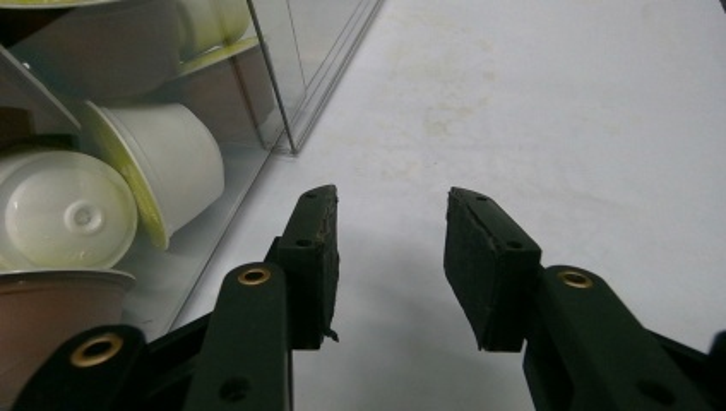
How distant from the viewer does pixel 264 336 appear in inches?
2.16

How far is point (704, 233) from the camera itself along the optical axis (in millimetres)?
133

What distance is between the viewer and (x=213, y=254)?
0.143 metres

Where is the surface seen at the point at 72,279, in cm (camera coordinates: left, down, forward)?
(7.3, 1.9, 9.3)

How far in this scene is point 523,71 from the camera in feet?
0.646

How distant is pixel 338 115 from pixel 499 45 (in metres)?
0.106

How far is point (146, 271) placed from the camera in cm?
14.0

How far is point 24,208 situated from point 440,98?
0.544 ft

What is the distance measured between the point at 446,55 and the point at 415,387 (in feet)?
0.574

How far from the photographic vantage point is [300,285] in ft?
0.237

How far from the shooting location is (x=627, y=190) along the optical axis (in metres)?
0.146

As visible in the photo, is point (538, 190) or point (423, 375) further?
point (538, 190)

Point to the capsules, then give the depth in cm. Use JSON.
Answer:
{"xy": [161, 163], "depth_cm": 11.2}

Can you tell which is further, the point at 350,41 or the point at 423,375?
the point at 350,41

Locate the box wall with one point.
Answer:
(276, 77)

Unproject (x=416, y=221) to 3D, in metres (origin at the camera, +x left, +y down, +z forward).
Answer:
(-0.021, 0.006, 0.145)

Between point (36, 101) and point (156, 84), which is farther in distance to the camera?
point (156, 84)

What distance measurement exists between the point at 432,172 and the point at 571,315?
10.5 cm

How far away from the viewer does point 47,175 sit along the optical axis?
0.099m
